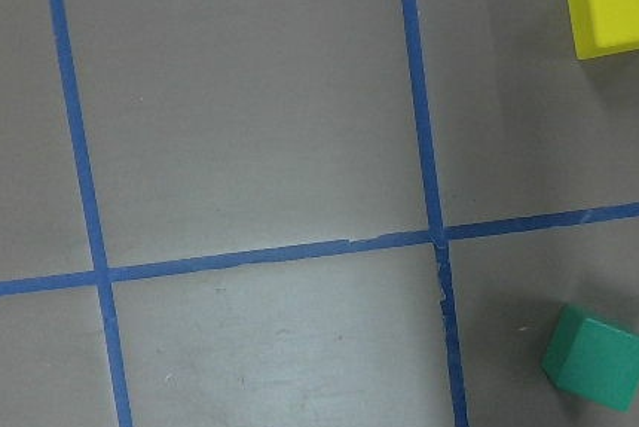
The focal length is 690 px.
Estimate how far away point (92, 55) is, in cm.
47.5
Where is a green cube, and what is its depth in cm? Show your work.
Position in the image: (596, 360)
Edges: (583, 394), (610, 323)
Span in pixels = √((610 − 583)² + (394 − 323)²) = 76 px
Actual span ≈ 5.0 cm
Distance = focal length × actual span / span in pixels = 690 × 5.0 / 76 = 45.4 cm
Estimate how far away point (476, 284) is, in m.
0.49
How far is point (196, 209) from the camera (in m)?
0.48
